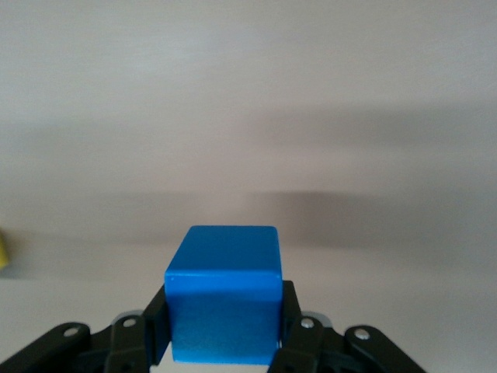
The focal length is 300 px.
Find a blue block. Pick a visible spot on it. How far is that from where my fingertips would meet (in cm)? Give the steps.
Where the fingertips would meet: at (230, 297), depth ≈ 16.4 cm
Blue block: at (223, 280), depth ≈ 12.4 cm
Ahead = object depth − fingertip depth = 12.4 − 16.4 = -4.0 cm
Right of the fingertips ≈ 0.0 cm
Down from the fingertips ≈ -2.2 cm
Straight-line distance = √(ahead² + right² + down²) = √((-4.0)² + 0.0² + (-2.2)²) = 4.6 cm
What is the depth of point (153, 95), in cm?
26.3
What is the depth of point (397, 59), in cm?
23.4
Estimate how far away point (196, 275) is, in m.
0.124
